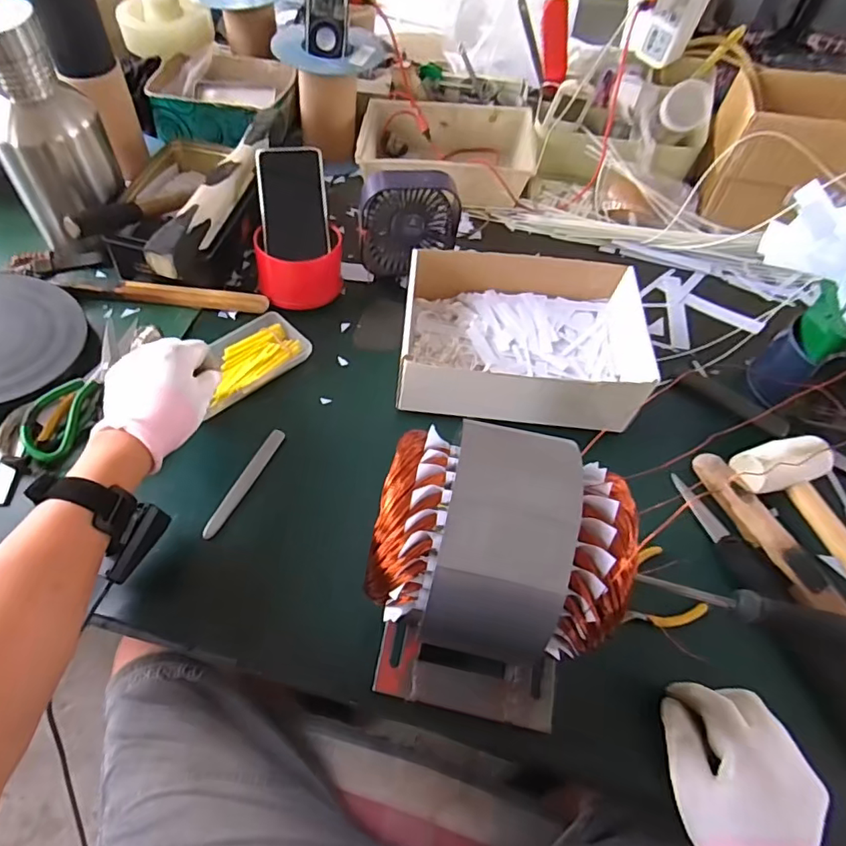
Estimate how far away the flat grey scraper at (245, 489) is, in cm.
52.0
